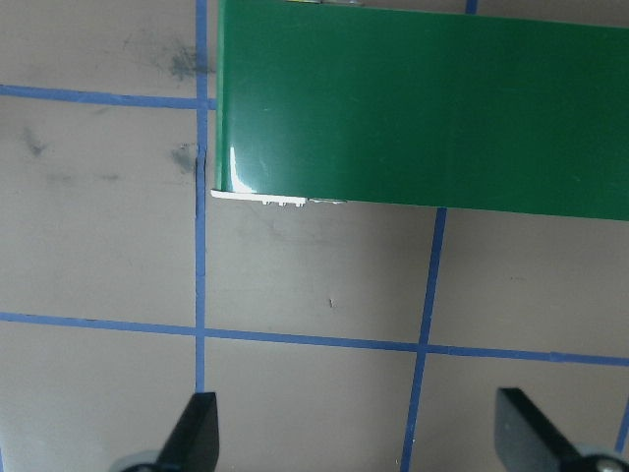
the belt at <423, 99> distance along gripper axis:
21 cm
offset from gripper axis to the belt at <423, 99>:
Right: 7 cm, up: 14 cm
